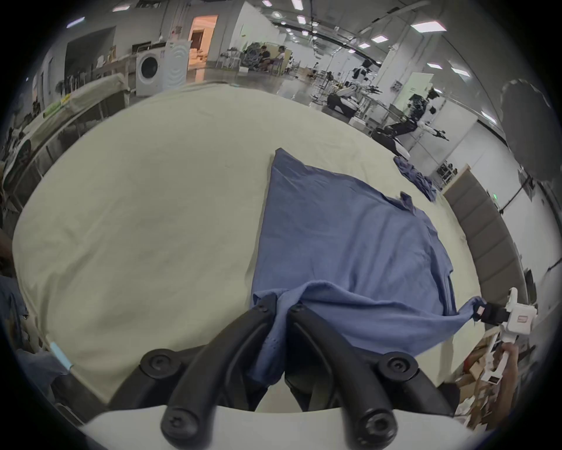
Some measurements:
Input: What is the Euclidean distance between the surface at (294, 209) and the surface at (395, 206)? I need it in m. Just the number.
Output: 0.32
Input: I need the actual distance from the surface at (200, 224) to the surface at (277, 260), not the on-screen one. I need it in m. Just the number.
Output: 0.11
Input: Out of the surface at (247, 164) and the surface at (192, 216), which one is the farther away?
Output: surface at (247, 164)
